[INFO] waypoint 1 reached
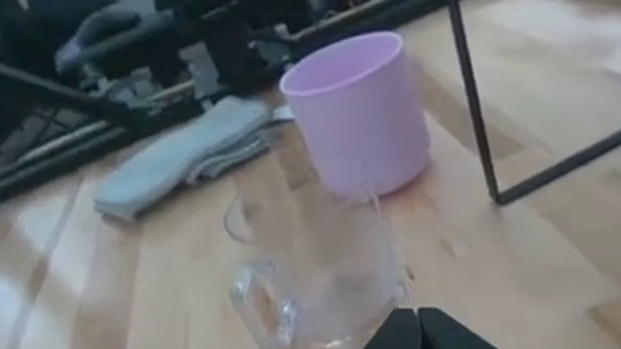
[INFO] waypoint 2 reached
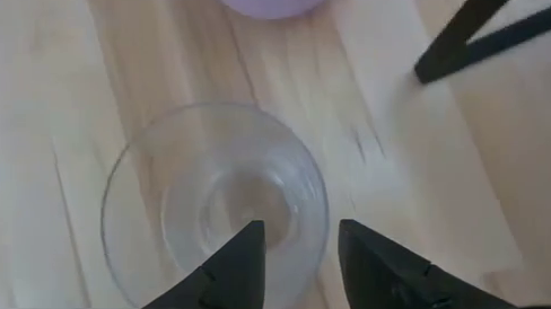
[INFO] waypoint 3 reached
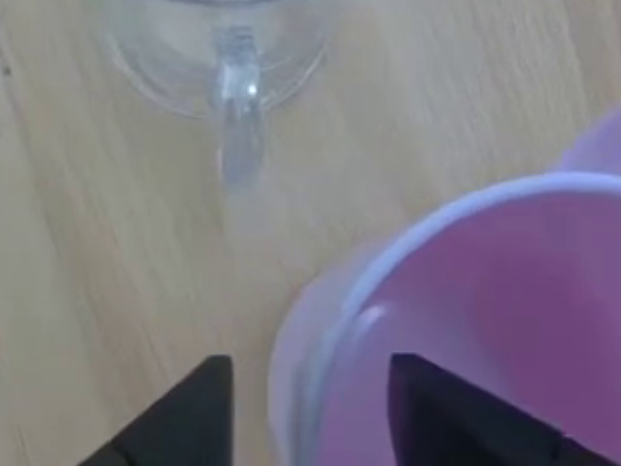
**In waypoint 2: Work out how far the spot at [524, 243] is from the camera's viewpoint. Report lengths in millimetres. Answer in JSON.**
{"result_mm": 177}

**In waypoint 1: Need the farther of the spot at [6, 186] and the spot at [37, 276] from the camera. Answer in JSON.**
{"result": "spot at [6, 186]"}

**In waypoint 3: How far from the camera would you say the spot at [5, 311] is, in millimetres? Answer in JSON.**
{"result_mm": 316}

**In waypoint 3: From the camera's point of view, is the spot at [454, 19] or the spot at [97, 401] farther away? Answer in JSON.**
{"result": "spot at [97, 401]"}

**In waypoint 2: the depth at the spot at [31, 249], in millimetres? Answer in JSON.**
{"result_mm": 200}

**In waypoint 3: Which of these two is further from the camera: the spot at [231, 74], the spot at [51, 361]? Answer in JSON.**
{"result": "spot at [51, 361]"}

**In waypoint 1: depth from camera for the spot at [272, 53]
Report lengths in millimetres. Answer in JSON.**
{"result_mm": 709}

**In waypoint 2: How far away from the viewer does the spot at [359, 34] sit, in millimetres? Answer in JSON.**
{"result_mm": 201}

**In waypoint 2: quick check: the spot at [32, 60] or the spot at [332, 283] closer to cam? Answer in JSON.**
{"result": "spot at [332, 283]"}

